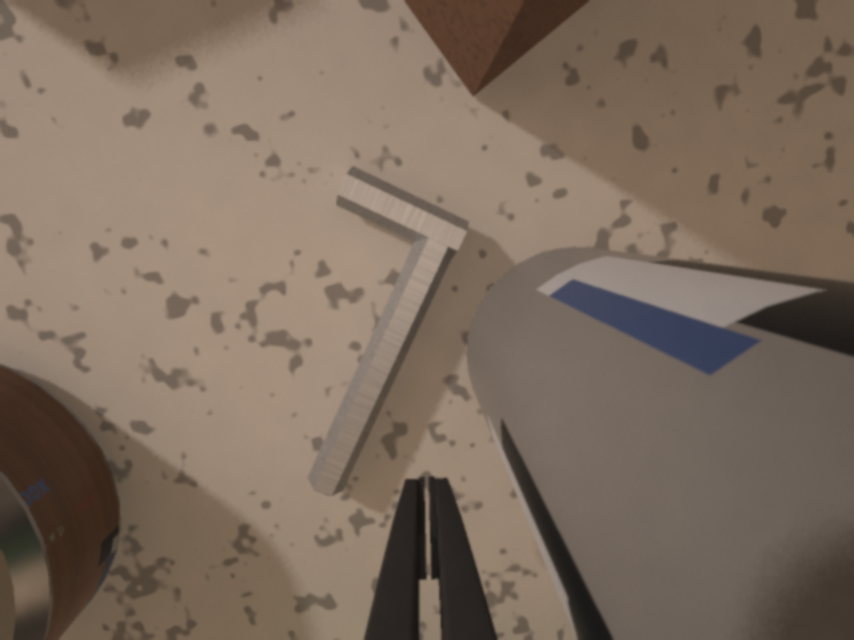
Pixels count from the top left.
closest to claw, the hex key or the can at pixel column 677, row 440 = the hex key
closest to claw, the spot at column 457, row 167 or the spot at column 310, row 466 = the spot at column 310, row 466
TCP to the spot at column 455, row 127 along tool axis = 1.0 inches
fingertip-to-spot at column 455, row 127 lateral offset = right by 0.3 inches
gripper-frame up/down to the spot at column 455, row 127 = up by 3.3 inches
